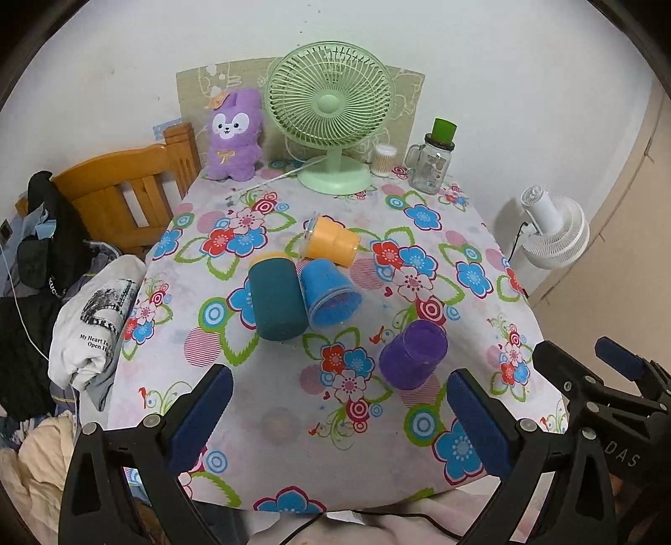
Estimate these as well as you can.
Q: Which of these is closer to the viewer: the point at (273, 408) or the point at (469, 105)? Reply in plain English.
A: That would be the point at (273, 408).
Q: What's the camera depth reading for the point at (237, 433)? No need to be exact. Reply in plain English.
A: Roughly 0.25 meters.
Q: Need the farther of the point at (230, 239) and the point at (503, 367) from the camera. Reply in plain English.
A: The point at (230, 239) is the more distant one.
Q: Order the point at (344, 282) and the point at (289, 130) by distance to the camera: which is closest? Reply in plain English.
A: The point at (344, 282).
Q: Not the pixel distance, the real one: how far is the point at (237, 433) from the point at (344, 282)? No need to be exact. Reply in plain English.
A: Estimated: 0.22 meters.
Q: How far is the point at (289, 130) located from the point at (503, 367)? No need to be exact. Reply in plain English.
A: Roughly 0.55 meters.
Q: How far from the point at (469, 105) is the point at (230, 239)? No need to be exact. Reply in plain English.
A: I get 0.69 meters.
